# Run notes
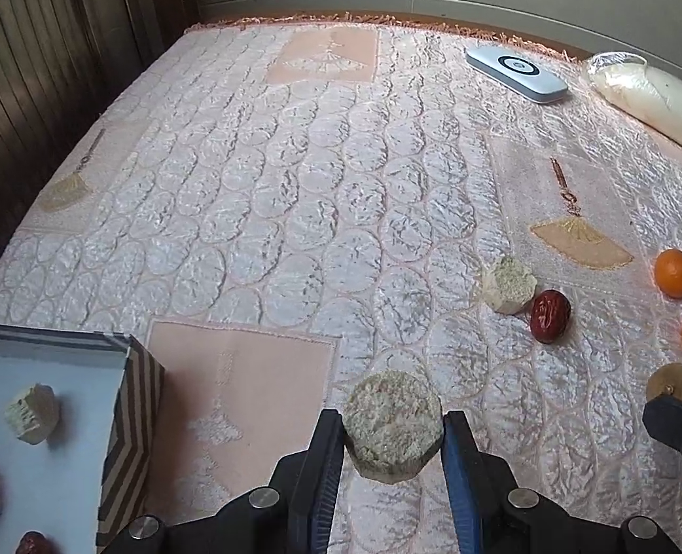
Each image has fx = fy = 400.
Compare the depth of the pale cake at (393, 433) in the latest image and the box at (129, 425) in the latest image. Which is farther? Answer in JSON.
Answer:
{"result": "box"}
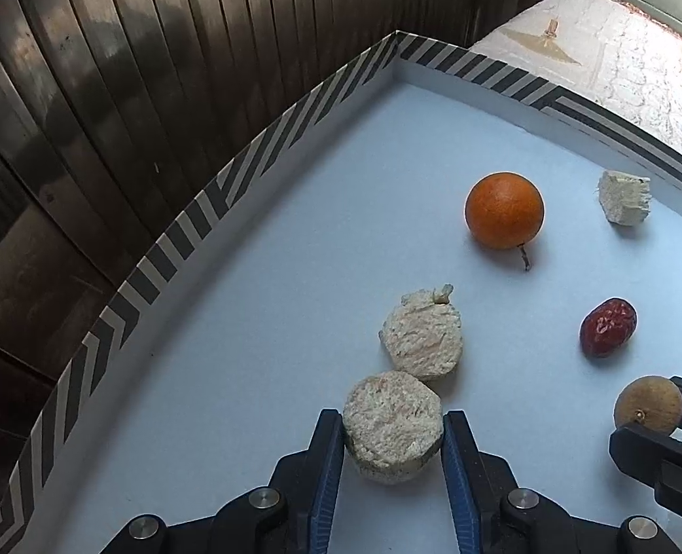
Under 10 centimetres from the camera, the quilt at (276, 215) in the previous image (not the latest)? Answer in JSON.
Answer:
{"result": false}
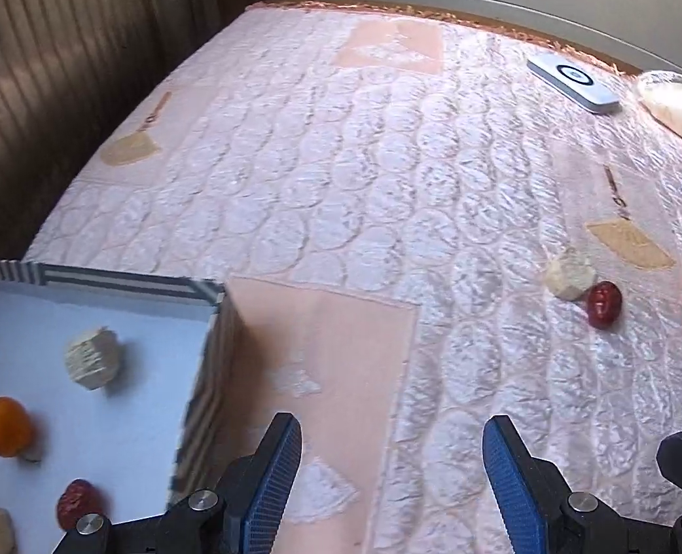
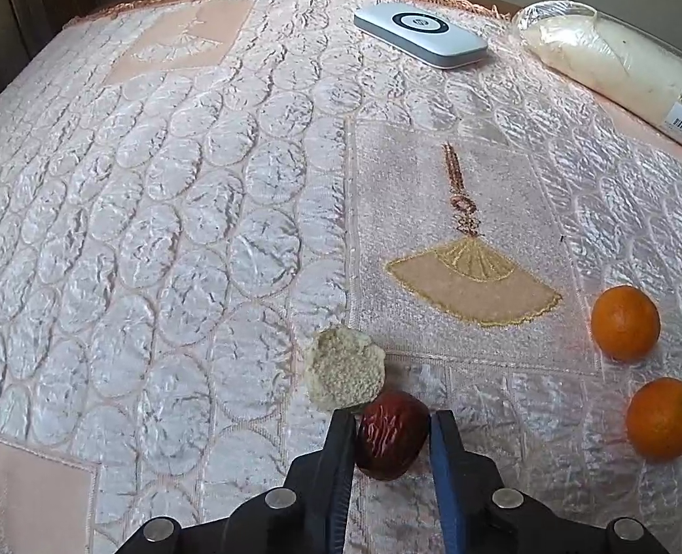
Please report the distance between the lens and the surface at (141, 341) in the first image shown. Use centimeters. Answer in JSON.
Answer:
{"result_cm": 19.4}
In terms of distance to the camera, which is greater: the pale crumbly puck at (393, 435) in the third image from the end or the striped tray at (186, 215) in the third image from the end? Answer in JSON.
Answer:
{"result": "striped tray"}
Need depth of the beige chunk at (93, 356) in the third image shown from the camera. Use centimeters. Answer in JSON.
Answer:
{"result_cm": 16.3}
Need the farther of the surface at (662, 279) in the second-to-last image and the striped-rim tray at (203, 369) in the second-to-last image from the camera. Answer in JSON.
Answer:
{"result": "surface at (662, 279) in the second-to-last image"}
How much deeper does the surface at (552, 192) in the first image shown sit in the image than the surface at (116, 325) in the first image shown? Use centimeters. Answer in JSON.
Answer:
{"result_cm": 5.1}
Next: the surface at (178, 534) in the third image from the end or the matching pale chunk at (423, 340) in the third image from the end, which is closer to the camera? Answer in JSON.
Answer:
{"result": "surface at (178, 534) in the third image from the end"}
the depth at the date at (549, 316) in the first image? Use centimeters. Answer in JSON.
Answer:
{"result_cm": 17.7}
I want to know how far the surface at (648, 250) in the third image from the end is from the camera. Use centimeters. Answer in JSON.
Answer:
{"result_cm": 16.2}
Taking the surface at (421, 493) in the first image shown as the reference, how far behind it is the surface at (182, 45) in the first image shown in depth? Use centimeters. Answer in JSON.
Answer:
{"result_cm": 28.2}
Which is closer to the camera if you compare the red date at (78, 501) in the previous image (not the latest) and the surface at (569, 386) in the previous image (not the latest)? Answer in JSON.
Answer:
{"result": "red date at (78, 501) in the previous image (not the latest)"}
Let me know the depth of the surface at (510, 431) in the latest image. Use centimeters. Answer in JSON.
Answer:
{"result_cm": 12.9}
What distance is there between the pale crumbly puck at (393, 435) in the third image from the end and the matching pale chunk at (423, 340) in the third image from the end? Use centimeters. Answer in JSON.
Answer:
{"result_cm": 3.6}
